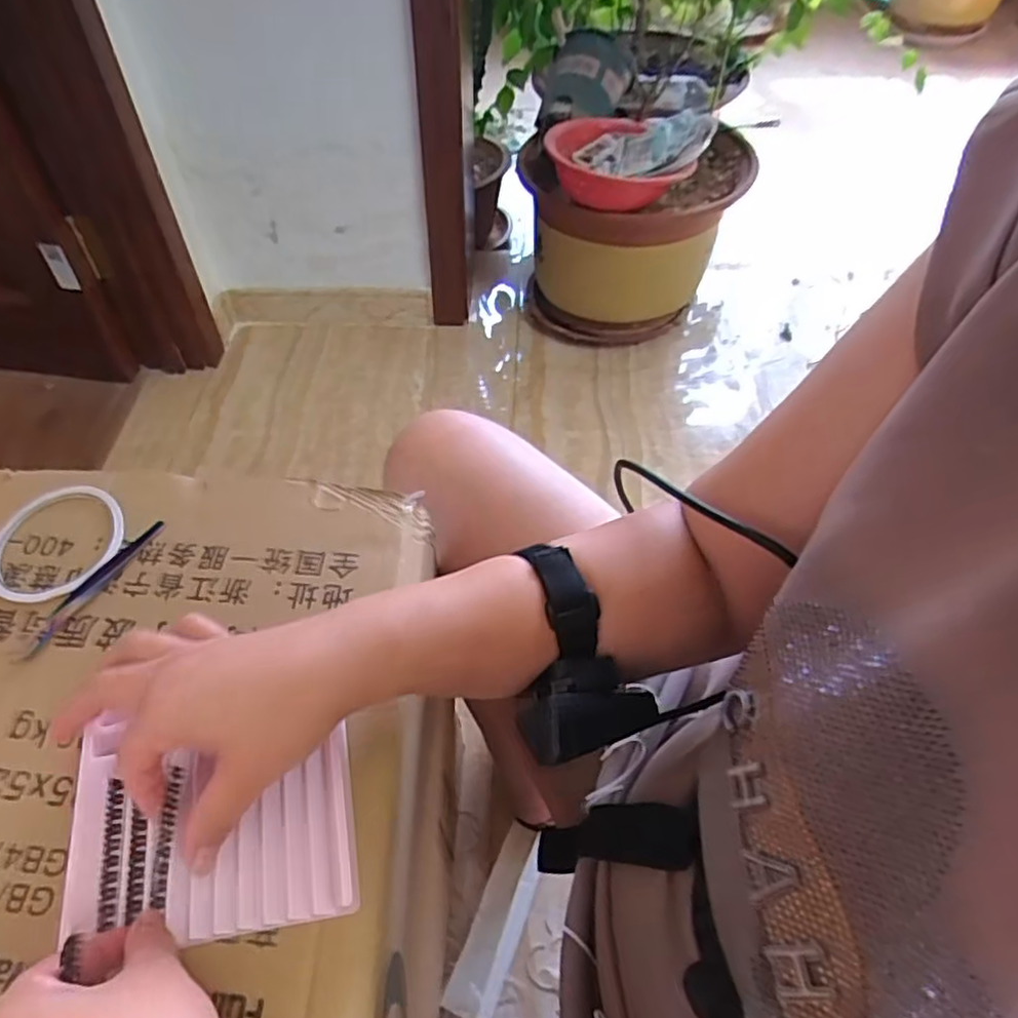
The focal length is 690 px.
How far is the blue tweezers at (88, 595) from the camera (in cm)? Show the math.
Opposite edges: (21, 657), (163, 523)
True size across the line of sight ≈ 12.7 cm
Size in pixels = √((163 - 21)² + (657 - 523)²) = 195 px
Depth = focal length × true size / size in pixels = 690 × 12.7 / 195 = 44.9 cm
